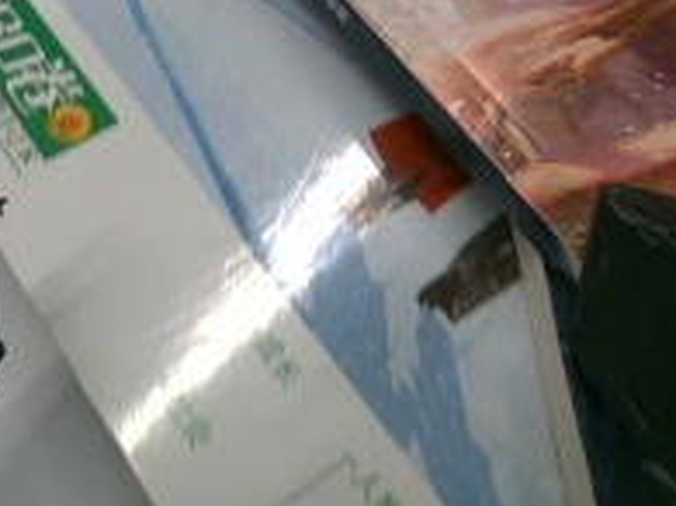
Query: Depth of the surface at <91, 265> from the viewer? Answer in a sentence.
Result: The surface at <91, 265> is at a depth of 10.9 cm.
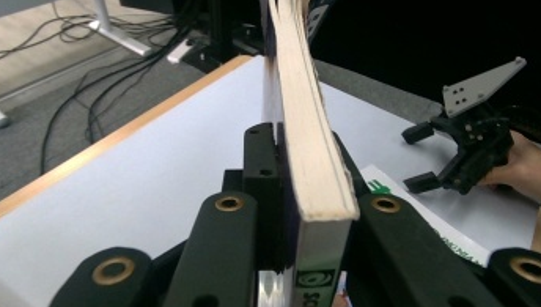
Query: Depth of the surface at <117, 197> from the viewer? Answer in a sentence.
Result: The surface at <117, 197> is at a depth of 41.3 cm.
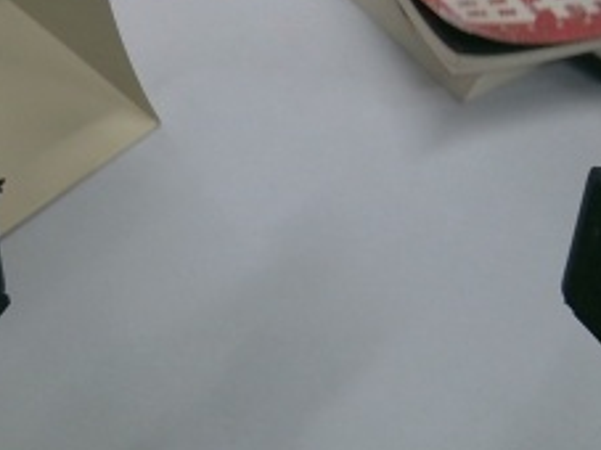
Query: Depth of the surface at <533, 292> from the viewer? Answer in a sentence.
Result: The surface at <533, 292> is at a depth of 20.5 cm.
